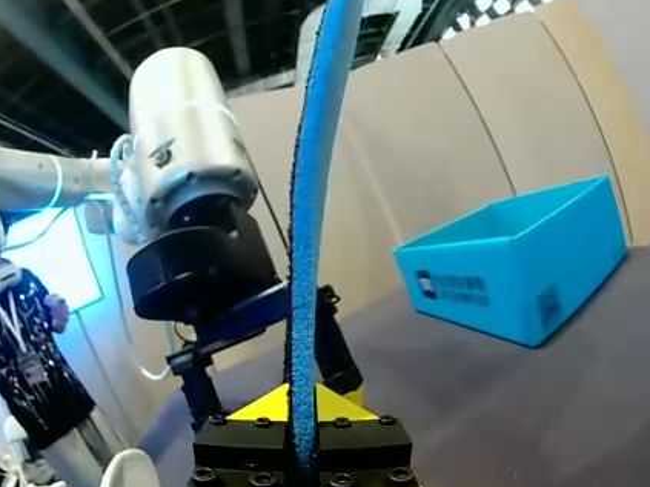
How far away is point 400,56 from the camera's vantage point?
69.37 inches

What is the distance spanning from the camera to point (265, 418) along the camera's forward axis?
0.083 meters

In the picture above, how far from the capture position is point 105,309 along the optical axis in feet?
5.066

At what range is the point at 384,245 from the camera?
1.851m

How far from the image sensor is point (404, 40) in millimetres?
5035

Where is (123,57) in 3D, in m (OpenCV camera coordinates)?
(-2.885, -2.834, 3.516)

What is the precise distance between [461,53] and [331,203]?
51.93 inches

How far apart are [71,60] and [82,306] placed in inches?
136.09

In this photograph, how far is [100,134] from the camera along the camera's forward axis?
14.490ft

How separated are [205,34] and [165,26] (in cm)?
68.1

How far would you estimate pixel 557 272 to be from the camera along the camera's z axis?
331 mm

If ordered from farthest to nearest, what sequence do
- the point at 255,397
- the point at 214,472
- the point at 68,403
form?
1. the point at 68,403
2. the point at 255,397
3. the point at 214,472

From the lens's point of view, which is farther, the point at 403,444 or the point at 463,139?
the point at 463,139

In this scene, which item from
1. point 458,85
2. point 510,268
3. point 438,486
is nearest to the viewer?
point 438,486

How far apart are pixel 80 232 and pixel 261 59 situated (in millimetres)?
4778

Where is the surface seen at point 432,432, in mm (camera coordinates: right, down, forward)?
(113, 189, 276)

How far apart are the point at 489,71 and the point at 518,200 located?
1.553 metres

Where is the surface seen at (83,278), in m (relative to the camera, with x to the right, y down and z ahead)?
(-1.421, 0.184, 1.518)

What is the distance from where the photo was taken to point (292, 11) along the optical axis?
4144mm

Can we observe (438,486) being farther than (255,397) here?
No

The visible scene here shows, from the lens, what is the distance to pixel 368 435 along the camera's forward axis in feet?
0.243

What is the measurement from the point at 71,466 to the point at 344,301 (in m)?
1.540

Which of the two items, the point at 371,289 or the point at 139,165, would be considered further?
the point at 371,289
